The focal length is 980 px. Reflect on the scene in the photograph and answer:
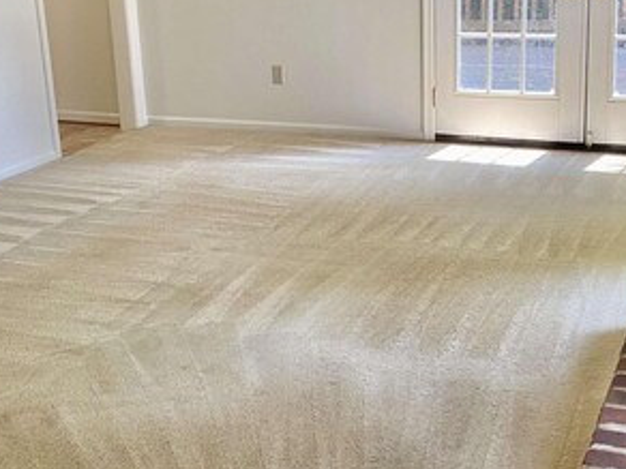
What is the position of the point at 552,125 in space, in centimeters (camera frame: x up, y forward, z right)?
(59, 526, 128)

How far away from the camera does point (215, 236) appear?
4.14 metres

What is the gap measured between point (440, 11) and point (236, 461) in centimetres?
345

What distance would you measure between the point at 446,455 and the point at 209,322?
109 cm

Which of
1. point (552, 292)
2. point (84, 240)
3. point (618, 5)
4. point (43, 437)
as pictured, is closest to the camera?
point (43, 437)

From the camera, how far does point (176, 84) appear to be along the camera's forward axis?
614cm

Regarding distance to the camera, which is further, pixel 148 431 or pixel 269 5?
pixel 269 5

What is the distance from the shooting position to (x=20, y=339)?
322 centimetres

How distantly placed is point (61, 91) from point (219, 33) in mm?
1319

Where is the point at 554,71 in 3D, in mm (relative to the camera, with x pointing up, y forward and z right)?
(863, 5158, 1275)

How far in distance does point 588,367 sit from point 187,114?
383cm

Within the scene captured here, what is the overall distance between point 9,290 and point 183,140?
234cm

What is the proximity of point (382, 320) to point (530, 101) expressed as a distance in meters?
2.43

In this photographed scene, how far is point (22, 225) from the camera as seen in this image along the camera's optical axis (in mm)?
4392

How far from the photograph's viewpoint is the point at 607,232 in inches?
157

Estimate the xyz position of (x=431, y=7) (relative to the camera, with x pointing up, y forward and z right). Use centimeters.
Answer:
(124, 530, 65)

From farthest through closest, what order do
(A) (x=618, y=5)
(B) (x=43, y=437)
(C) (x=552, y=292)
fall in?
(A) (x=618, y=5) > (C) (x=552, y=292) > (B) (x=43, y=437)

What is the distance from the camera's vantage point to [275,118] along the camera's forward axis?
594 cm

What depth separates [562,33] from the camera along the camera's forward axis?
505 centimetres

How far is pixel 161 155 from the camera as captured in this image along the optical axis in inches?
217

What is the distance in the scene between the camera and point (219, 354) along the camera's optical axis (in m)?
3.05

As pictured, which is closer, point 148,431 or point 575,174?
point 148,431

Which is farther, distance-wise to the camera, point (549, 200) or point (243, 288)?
point (549, 200)
